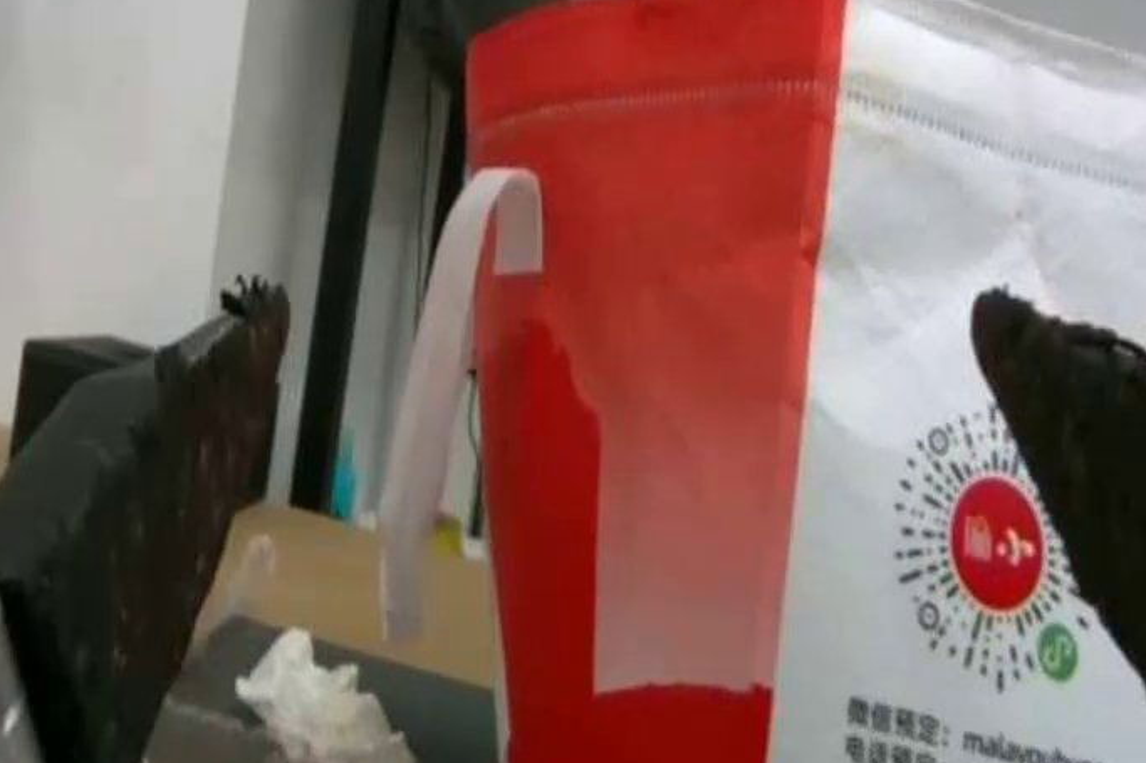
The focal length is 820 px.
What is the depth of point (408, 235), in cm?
136.0
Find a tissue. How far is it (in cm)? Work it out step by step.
Position in the image: (331, 728)
Endpoints: (290, 758), (366, 695)
Size in the image = √((366 - 290)² + (758 - 695)²) = 99 px
Real size ≈ 5.4 cm
Depth = focal length · real size / size in the image = 820 · 5.4 / 99 = 44.7 cm
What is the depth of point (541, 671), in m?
0.23
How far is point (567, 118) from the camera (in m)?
0.24
